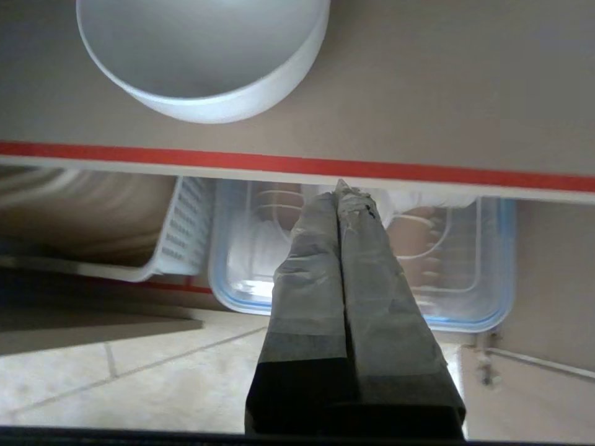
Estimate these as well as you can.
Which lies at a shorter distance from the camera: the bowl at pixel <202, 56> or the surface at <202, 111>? The surface at <202, 111>.
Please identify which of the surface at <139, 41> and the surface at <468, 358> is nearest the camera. The surface at <139, 41>.
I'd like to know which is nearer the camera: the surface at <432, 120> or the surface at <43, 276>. The surface at <432, 120>.
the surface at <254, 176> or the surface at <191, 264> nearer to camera The surface at <254, 176>.
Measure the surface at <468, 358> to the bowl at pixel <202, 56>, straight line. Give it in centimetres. Around 52.6 cm.
